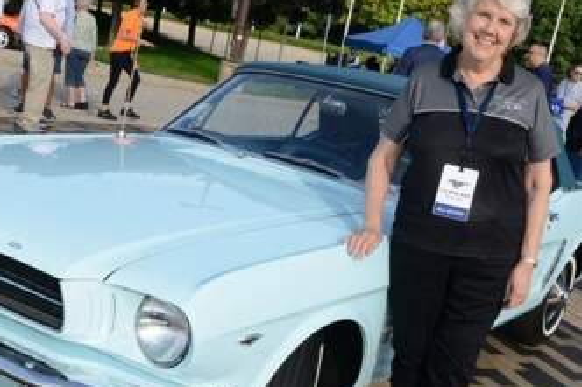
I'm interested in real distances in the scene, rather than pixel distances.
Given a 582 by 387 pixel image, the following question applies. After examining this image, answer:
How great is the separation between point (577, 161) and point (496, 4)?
598cm

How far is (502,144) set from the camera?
9.99ft

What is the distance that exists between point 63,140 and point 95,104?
35.7 feet

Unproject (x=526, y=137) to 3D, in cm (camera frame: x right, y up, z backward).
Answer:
(81, 19, -310)

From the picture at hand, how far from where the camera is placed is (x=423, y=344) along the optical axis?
10.7ft

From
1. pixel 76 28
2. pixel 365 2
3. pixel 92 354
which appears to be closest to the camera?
pixel 92 354

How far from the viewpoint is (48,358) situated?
2.64 meters

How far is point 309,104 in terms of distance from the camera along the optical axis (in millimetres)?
4428

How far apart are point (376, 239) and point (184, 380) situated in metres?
0.93

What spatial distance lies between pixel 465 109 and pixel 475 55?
0.61 feet

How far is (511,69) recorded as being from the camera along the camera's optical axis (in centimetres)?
312

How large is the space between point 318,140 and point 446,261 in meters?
1.35

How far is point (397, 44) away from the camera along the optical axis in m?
22.8

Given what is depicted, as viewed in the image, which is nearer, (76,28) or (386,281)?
(386,281)

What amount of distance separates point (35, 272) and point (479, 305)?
61.1 inches

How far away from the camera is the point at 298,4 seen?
36.9 m

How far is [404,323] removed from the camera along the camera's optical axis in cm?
324

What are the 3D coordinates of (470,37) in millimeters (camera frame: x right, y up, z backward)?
(614, 534, -3089)

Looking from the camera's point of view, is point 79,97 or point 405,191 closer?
point 405,191

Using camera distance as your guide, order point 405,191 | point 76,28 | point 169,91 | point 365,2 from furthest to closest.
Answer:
point 365,2 → point 169,91 → point 76,28 → point 405,191

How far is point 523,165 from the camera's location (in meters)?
3.17

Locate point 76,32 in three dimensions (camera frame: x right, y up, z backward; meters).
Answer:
(-3.15, 2.37, -12.82)

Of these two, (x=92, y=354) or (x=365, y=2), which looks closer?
(x=92, y=354)
